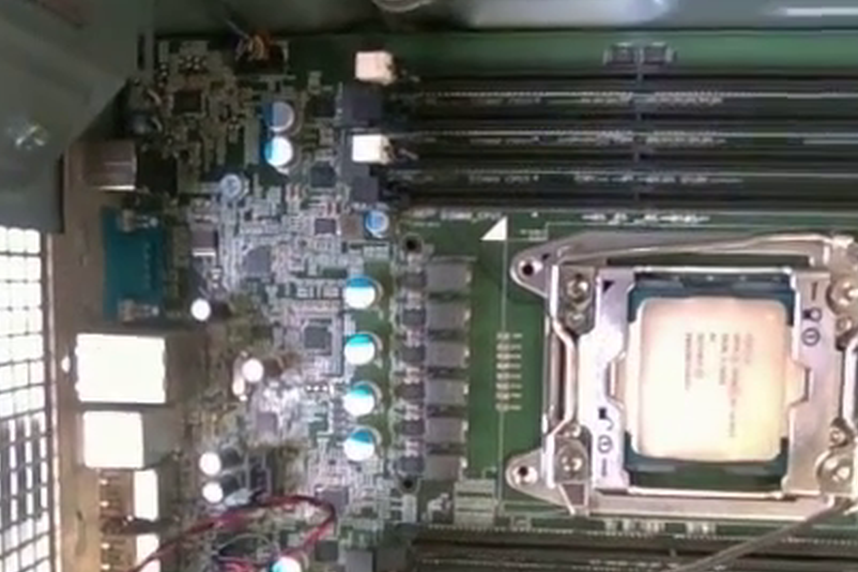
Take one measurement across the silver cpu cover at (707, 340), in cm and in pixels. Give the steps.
Real size ≈ 7.4 cm
Opposite edges: (702, 519), (711, 240)
Apparent size = sqrt((711 - 702)^2 + (519 - 240)^2) = 279 px
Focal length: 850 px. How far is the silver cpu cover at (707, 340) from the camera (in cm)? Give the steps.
Depth = focal length * real size / apparent size = 850 * 7.4 / 279 = 22.5 cm
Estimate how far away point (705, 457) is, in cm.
21.9
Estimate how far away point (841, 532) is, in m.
0.225
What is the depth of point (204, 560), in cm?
23.8
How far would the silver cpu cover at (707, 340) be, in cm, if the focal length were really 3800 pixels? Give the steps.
Depth = focal length * real size / apparent size = 3800 * 7.4 / 279 = 100.8 cm
